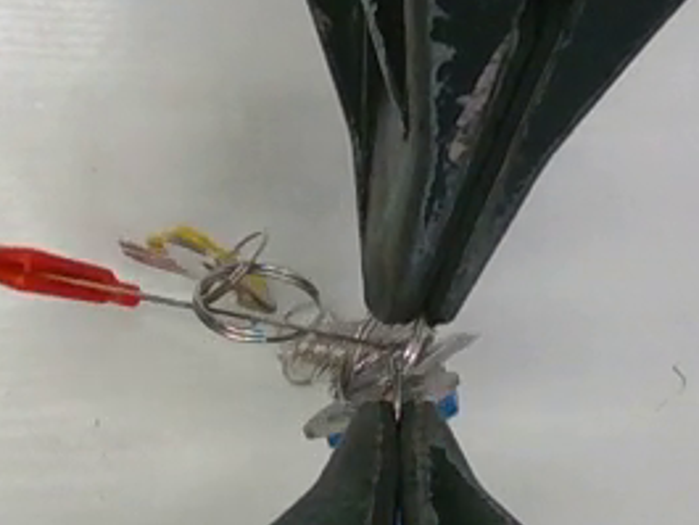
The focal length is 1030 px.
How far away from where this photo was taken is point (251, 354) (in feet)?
1.031

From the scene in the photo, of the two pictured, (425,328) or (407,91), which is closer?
(407,91)

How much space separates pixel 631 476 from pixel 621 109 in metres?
0.127

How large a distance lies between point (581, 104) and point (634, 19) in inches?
0.53

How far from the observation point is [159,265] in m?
0.299

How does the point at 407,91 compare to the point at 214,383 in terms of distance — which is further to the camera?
the point at 214,383

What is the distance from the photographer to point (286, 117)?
0.314m

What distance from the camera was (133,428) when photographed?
1.001 ft

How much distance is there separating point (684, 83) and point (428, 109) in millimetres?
257

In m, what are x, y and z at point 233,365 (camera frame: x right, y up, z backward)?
(-0.034, -0.031, -0.313)

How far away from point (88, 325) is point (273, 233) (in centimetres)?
6.0

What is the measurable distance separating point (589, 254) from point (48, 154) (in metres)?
0.175

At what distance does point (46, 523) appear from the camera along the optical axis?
29.9 cm

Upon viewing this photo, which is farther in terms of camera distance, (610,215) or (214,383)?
(610,215)

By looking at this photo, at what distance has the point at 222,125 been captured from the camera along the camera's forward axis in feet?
1.014

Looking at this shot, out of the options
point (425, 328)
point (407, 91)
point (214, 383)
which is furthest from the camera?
point (214, 383)

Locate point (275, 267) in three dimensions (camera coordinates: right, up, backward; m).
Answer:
(-0.022, -0.002, -0.311)

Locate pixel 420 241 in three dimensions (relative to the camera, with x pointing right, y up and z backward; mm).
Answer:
(10, 3, -143)

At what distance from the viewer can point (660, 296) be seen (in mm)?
355

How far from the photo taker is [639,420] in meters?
0.354

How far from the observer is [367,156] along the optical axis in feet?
0.523

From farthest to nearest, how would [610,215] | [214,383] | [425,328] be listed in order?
[610,215]
[214,383]
[425,328]

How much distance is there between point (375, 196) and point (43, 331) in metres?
0.170
